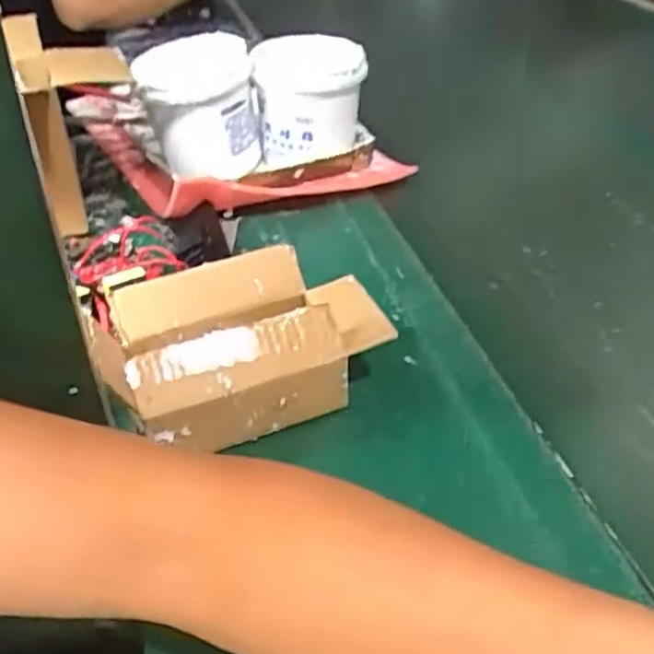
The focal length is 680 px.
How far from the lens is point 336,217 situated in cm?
69.1

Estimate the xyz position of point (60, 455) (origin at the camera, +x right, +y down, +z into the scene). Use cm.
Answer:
(-10.9, 5.2, 27.6)

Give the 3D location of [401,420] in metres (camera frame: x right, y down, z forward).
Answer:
(0.053, 0.067, 0.484)

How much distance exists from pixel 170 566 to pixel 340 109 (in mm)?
544

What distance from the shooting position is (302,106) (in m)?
0.703

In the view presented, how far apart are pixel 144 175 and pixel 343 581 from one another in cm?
60.7

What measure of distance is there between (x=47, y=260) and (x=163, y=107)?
444 mm

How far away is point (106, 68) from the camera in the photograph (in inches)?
26.04

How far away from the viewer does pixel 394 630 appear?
273 millimetres

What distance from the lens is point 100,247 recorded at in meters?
0.649

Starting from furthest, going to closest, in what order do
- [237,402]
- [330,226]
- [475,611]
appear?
[330,226], [237,402], [475,611]

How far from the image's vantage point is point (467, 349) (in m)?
0.549

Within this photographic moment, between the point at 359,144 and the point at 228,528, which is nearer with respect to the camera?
the point at 228,528

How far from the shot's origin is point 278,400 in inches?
18.14

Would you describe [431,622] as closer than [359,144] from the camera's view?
Yes

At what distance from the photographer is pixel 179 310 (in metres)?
0.519

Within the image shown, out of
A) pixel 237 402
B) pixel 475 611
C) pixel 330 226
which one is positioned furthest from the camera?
pixel 330 226

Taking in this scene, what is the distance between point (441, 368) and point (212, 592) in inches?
11.74

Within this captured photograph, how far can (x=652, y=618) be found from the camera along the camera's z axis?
257mm

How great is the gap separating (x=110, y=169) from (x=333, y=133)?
26.9cm

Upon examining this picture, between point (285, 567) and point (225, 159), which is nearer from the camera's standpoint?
point (285, 567)

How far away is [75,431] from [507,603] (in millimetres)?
189

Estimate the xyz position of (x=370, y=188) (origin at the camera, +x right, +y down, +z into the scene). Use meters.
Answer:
(0.049, -0.156, 0.761)
